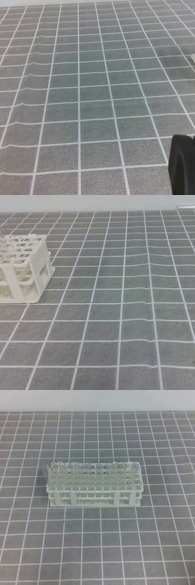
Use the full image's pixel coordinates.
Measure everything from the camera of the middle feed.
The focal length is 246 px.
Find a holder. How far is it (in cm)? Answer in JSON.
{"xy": [23, 272], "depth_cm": 36.2}
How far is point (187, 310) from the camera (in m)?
0.356
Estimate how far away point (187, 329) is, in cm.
32.6
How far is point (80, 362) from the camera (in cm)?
29.0
